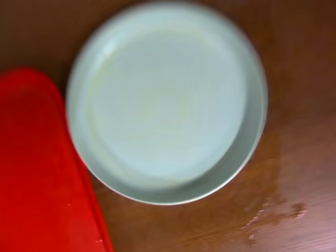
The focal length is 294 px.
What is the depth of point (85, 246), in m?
0.33
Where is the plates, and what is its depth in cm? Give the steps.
Location: (167, 99)
Endpoints: (66, 103), (267, 103)
Span in pixels = 267 - 66 = 201 px
True span ≈ 19.5 cm
Depth = focal length × true span / span in pixels = 294 × 19.5 / 201 = 28.5 cm
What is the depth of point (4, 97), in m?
0.34
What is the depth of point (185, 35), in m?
0.29
